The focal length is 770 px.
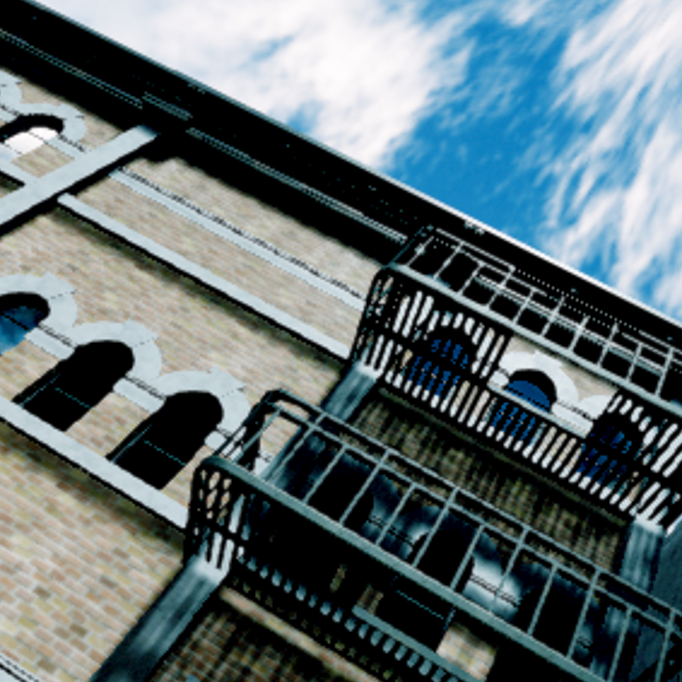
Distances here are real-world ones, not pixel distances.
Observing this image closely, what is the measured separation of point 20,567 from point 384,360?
12.4ft

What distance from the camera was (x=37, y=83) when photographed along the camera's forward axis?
10.2 m

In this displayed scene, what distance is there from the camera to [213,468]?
4847 mm

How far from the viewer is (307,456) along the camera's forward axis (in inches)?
259

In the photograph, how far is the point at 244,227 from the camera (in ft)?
29.5

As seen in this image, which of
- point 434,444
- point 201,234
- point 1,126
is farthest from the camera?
point 1,126

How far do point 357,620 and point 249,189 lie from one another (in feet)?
19.4

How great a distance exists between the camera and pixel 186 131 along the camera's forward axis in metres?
9.82

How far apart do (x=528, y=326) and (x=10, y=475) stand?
555 cm

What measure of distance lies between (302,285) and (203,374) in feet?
5.82

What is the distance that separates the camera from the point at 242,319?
7.88 meters

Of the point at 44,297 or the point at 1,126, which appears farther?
the point at 1,126

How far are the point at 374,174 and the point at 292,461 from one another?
442cm

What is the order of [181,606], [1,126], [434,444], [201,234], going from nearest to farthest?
[181,606] < [434,444] < [201,234] < [1,126]

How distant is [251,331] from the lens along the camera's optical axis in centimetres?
778

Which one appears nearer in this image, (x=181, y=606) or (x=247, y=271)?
(x=181, y=606)

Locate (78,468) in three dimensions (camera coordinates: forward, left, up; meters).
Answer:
(6.20, 2.10, -1.04)

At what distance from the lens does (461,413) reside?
7.27m

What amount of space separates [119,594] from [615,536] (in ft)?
14.2

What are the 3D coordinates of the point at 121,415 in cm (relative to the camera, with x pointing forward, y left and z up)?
(669, 188, -66)

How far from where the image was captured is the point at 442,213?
31.0 feet

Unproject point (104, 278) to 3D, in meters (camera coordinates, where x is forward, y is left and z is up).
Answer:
(7.88, 2.35, 0.60)

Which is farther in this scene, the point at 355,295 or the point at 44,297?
the point at 355,295
